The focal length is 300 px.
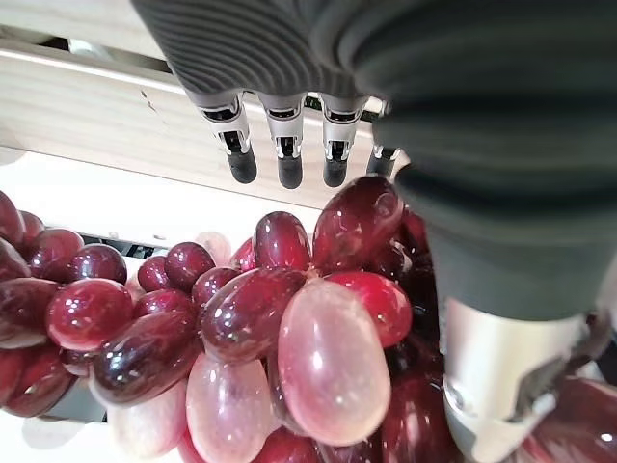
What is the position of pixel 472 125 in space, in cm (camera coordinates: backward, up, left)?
(-4.8, 2.0, -2.5)

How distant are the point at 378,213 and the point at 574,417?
0.071 meters

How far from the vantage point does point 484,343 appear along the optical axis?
2.59 inches

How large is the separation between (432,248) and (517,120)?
0.095 feet

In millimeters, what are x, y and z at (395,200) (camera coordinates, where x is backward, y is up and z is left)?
(-100, 16, -27)

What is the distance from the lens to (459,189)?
5.5 centimetres

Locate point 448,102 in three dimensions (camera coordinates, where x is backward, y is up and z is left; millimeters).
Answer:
(-50, 24, -22)

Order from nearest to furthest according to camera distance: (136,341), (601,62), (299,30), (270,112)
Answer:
(601,62) → (299,30) → (136,341) → (270,112)

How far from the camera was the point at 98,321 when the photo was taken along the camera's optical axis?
0.093 meters

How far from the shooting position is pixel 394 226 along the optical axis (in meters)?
0.103

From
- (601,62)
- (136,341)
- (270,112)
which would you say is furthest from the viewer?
(270,112)

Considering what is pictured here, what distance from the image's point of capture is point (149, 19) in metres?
0.062

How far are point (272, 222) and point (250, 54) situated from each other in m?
0.052

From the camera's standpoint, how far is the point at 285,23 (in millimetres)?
60

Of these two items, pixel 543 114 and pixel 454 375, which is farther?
pixel 454 375

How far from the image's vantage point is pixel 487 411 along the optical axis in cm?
7.3

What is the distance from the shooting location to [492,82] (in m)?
0.045

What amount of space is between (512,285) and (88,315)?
0.111 meters

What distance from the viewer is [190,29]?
2.44 inches

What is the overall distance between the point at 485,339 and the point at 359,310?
0.096 feet

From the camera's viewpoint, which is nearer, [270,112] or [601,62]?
[601,62]

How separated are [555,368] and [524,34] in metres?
0.064

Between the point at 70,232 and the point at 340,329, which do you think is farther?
the point at 70,232
